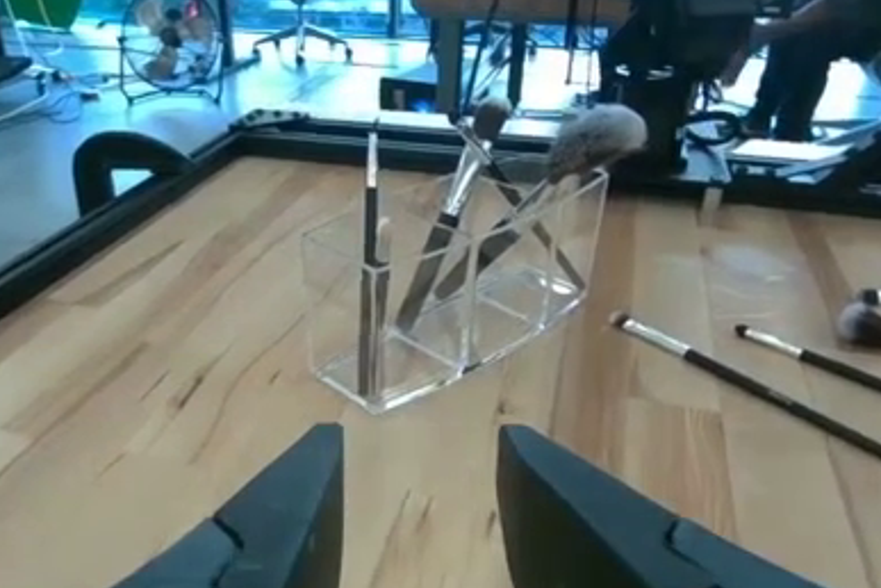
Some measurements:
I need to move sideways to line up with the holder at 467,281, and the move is 4.6 cm right.
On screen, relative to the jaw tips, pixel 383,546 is lower.
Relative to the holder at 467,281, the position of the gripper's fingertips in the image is lower.
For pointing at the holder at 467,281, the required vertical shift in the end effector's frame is down.
